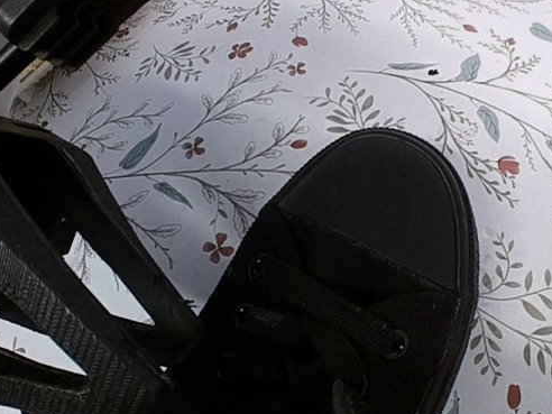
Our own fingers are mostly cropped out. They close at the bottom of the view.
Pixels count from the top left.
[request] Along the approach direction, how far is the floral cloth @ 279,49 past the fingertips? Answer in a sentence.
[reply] In the gripper's forward direction, the gap from the tips to the floral cloth @ 279,49 measures 0.184 m.
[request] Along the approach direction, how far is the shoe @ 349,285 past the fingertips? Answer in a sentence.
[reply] In the gripper's forward direction, the gap from the tips to the shoe @ 349,285 measures 0.025 m.
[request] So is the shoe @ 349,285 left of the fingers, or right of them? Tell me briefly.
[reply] The shoe @ 349,285 lies to the gripper's right.
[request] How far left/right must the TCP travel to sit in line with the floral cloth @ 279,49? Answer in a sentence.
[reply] The left/right displacement of the floral cloth @ 279,49 relative to the tool tip is 0.015 m right.
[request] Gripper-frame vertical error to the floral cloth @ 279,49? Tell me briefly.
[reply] Move the gripper 0.083 m up.
